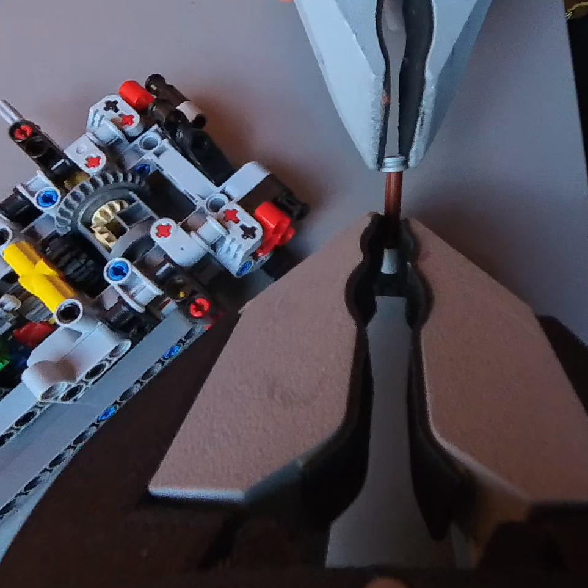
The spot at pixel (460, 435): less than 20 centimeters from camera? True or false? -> True
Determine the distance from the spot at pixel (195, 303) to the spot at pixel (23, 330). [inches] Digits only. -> 2.4
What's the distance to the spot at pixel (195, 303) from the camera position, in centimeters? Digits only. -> 14.1
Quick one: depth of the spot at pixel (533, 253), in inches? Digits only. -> 6.1
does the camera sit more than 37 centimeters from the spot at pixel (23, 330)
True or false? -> False
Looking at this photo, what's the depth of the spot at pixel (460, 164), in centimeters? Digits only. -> 16.8
